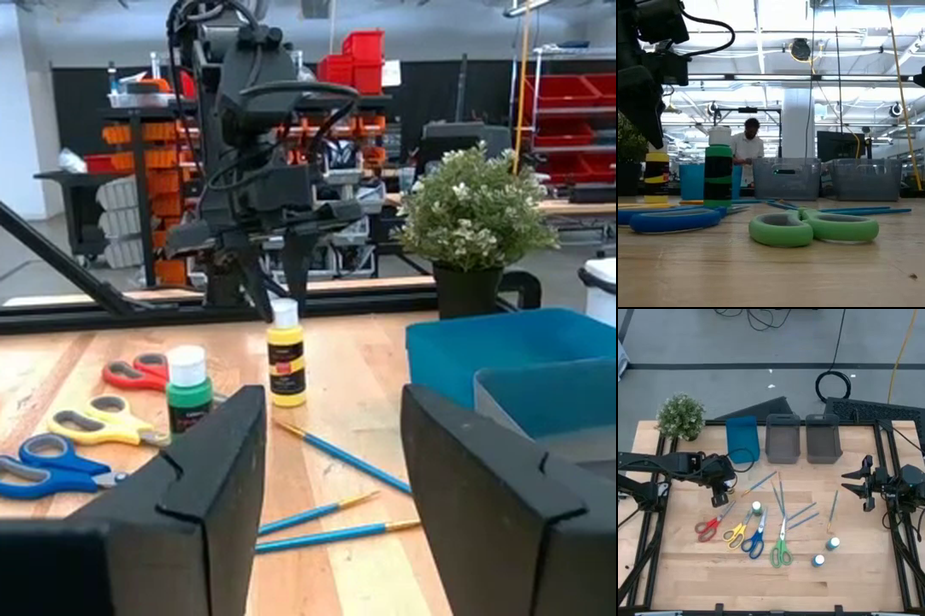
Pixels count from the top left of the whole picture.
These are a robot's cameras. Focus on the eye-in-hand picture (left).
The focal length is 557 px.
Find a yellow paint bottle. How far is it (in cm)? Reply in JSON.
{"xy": [288, 366], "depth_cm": 50.8}
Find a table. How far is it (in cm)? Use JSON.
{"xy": [319, 408], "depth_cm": 52.3}
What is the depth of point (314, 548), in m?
0.344
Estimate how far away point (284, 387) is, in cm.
51.4
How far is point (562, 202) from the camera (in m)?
2.484
